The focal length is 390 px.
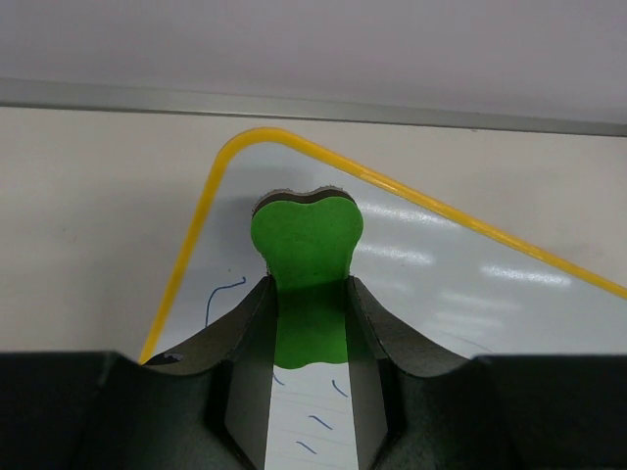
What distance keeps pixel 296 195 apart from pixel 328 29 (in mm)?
231

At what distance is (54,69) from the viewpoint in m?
0.316

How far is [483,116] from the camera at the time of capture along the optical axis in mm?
522

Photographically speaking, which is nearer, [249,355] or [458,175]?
[249,355]

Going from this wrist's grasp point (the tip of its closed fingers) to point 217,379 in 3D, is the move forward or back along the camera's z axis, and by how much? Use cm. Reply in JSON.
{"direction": "back", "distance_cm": 9.4}

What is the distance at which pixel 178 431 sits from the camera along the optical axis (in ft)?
0.156

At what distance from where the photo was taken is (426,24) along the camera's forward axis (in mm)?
317

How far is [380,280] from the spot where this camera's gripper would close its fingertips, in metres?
0.097

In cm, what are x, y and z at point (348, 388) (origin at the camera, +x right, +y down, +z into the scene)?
(2.2, 9.9, 25.7)

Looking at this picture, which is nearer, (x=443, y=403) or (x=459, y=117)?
(x=443, y=403)

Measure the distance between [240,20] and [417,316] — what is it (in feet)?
0.824

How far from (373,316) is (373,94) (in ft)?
1.242

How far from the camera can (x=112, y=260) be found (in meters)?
0.317

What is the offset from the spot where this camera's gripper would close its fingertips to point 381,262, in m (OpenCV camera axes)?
(0.041, -0.004, 0.083)

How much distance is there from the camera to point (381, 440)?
0.223ft

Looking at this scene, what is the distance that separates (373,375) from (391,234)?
16.0 cm

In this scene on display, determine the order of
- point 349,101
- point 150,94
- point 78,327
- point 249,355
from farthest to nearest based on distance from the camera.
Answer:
point 349,101, point 150,94, point 78,327, point 249,355

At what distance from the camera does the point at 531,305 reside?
10.23 inches

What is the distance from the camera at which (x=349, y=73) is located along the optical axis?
1.245ft

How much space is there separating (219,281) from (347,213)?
0.333 feet

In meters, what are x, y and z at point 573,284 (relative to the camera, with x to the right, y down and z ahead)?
(0.173, 0.029, 0.255)

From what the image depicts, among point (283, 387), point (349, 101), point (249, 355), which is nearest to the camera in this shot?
point (249, 355)

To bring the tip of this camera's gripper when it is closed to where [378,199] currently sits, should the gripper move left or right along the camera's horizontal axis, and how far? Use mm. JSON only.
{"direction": "right", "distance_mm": 36}

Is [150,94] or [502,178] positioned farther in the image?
[502,178]

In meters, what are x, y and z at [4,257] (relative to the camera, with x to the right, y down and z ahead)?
(-0.238, 0.012, 0.290)

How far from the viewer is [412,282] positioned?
241 mm

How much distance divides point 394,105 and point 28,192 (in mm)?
383
